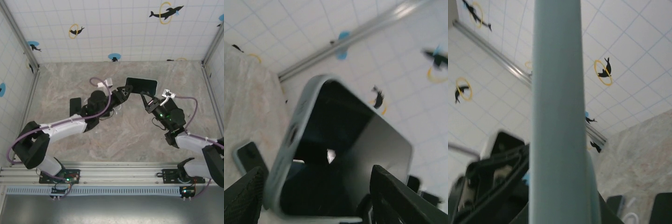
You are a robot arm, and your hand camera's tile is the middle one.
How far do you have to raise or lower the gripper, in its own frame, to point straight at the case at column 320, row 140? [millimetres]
20 up
